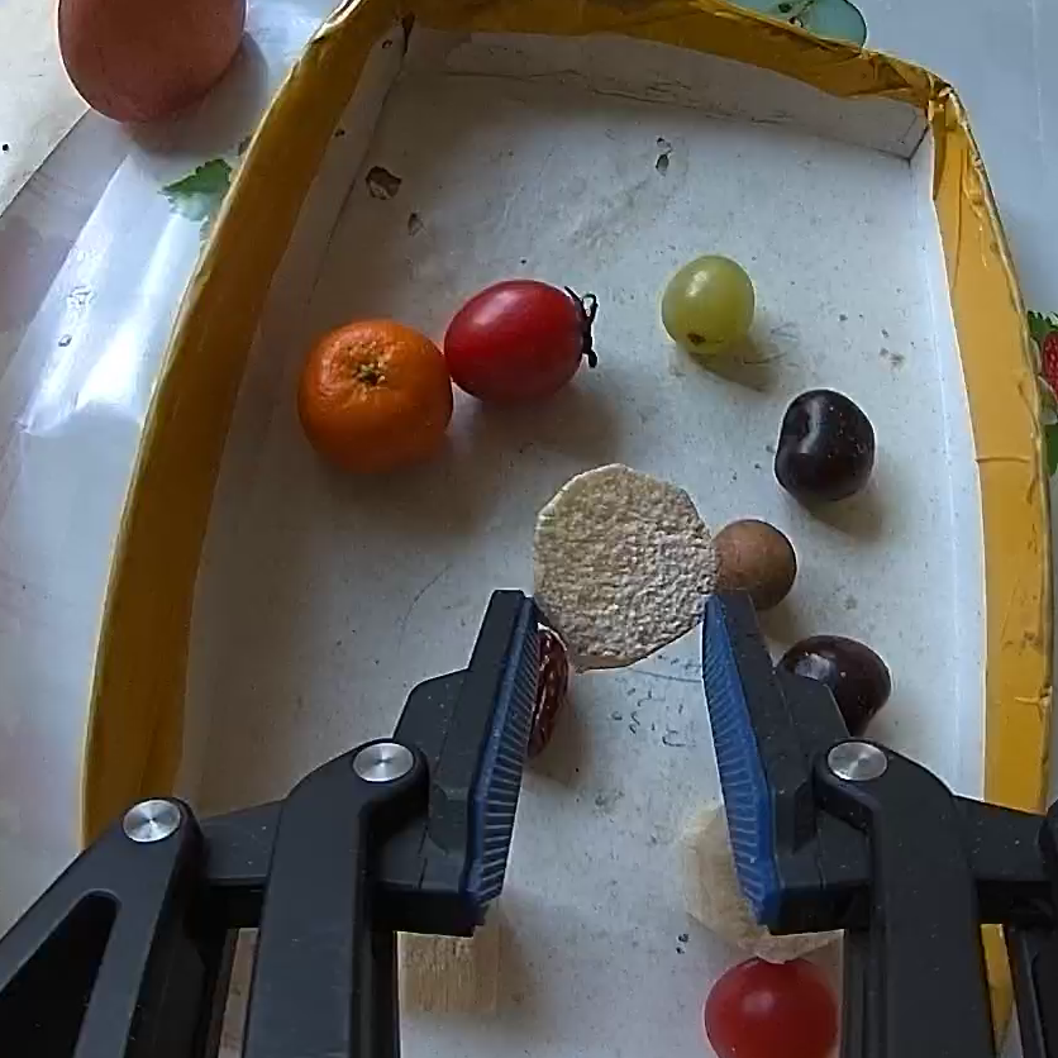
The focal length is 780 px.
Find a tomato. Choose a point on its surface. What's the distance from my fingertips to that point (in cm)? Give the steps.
Where the fingertips would meet: pixel (616, 616), depth ≈ 13.1 cm
Tomato: pixel (518, 339), depth ≈ 17.6 cm
Ahead = object depth - fingertip depth = 17.6 - 13.1 = 4.5 cm
Right of the fingertips ≈ -2.2 cm
Down from the fingertips ≈ -5.1 cm
Straight-line distance = √(ahead² + right² + down²) = √(4.5² + (-2.2)² + (-5.1)²) = 7.1 cm
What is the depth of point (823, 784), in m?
0.075
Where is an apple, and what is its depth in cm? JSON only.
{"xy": [152, 1], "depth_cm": 18.6}
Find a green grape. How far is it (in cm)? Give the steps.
Pixel: (708, 299)
Edge pixels: (707, 256), (707, 354)
Apparent size = 354 - 256 = 98 px
True size ≈ 2.5 cm
Depth = focal length × true size / apparent size = 780 × 2.5 / 98 = 19.9 cm
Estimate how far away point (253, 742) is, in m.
0.152
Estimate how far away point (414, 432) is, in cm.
16.7
